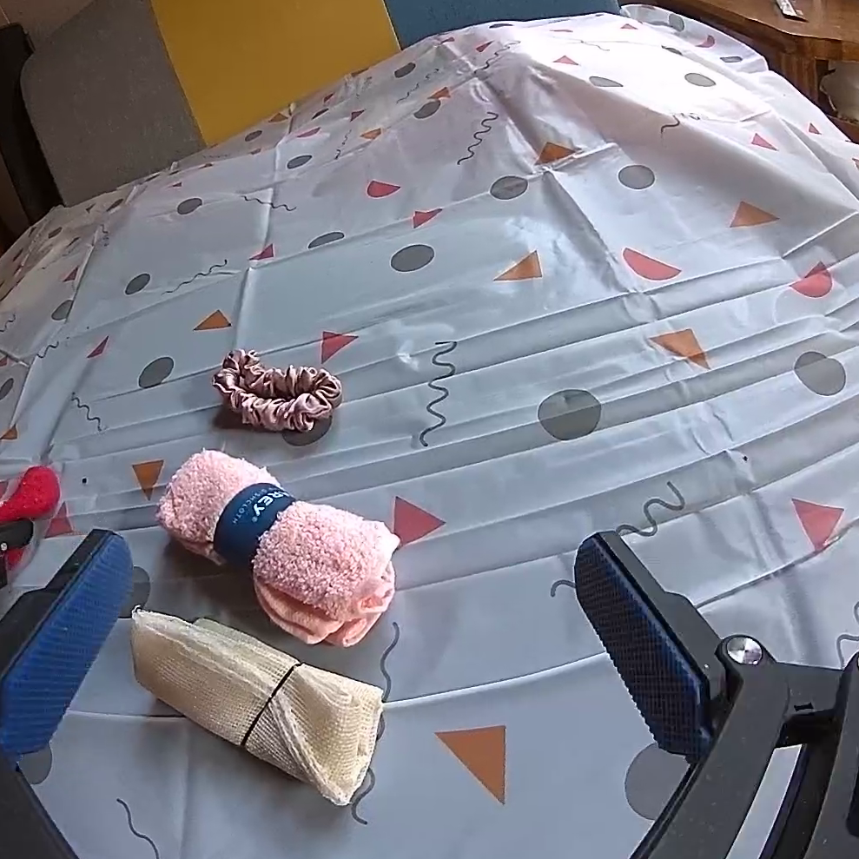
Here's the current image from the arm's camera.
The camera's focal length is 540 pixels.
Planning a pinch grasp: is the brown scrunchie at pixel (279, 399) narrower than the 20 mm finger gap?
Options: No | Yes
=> No
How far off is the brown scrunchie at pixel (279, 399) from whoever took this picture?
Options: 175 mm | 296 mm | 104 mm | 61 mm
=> 296 mm
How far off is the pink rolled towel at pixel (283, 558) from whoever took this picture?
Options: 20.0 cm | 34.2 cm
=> 20.0 cm
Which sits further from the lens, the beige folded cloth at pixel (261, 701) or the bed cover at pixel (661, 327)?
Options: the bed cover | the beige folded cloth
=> the bed cover
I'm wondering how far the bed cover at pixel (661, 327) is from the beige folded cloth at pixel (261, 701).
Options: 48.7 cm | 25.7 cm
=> 25.7 cm
